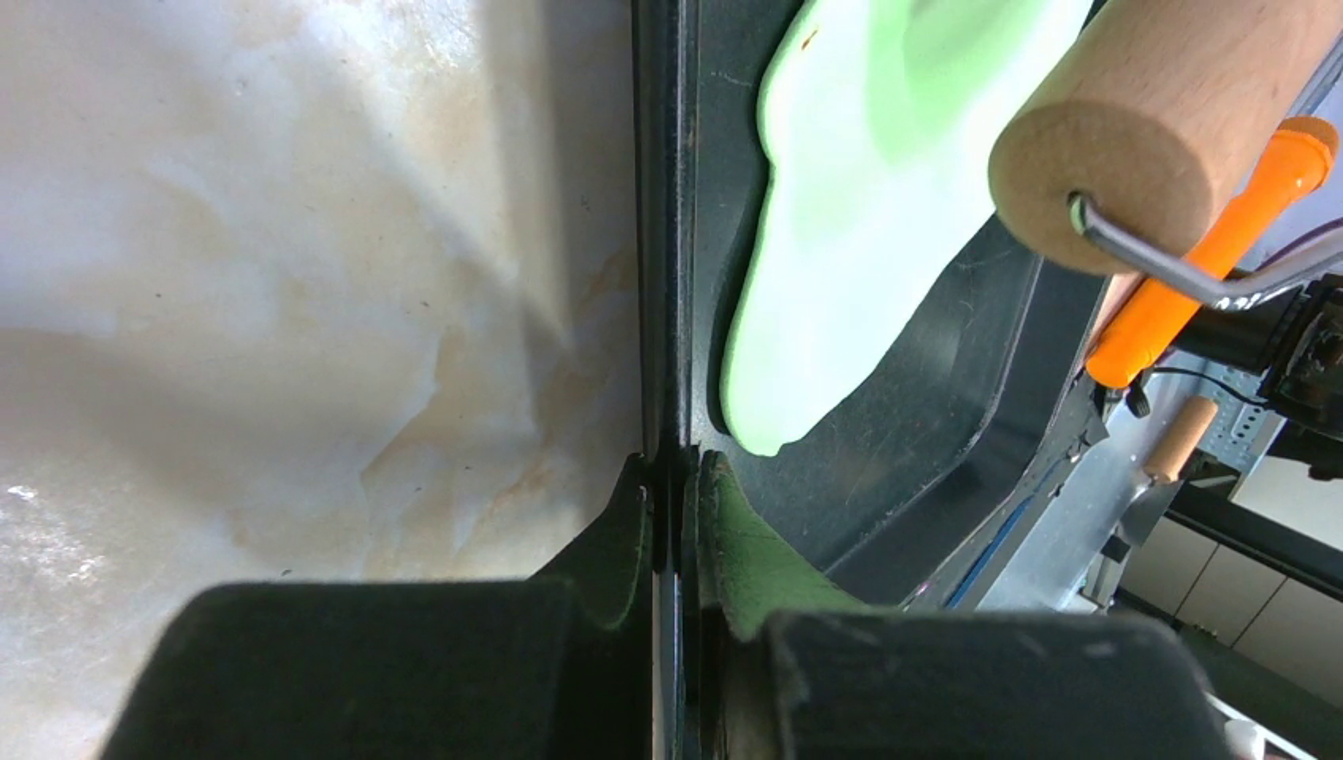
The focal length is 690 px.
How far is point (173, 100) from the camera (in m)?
0.075
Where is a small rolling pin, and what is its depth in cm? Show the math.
Pixel: (1177, 444)
Edges: (1153, 483), (1205, 398)
Size in pixels = sqrt((1205 - 1153)^2 + (483 - 398)^2) = 100 px
Actual size: about 11.0 cm
Distance from the camera = focal length * actual size / size in pixels = 690 * 11.0 / 100 = 75.9 cm
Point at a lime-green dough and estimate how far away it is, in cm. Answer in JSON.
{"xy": [901, 78], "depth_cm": 15.7}
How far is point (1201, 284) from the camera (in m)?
0.129
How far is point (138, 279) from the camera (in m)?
0.080
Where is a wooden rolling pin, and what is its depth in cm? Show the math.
Pixel: (1148, 117)
Edges: (1075, 44), (1249, 169)
Size in pixels = sqrt((1249 - 1075)^2 + (169 - 44)^2) = 214 px
Actual size: about 3.6 cm
Distance from the camera = focal length * actual size / size in pixels = 690 * 3.6 / 214 = 11.6 cm
